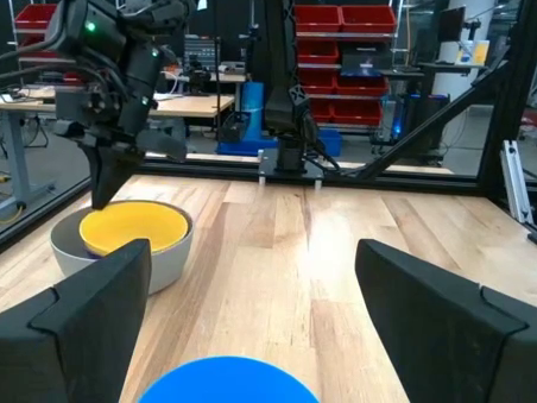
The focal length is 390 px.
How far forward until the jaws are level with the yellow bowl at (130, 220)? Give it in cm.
34.0 centimeters
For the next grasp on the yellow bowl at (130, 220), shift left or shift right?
Left
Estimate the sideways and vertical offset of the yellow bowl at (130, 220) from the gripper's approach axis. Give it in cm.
Left: 12.5 centimeters and down: 14.0 centimeters
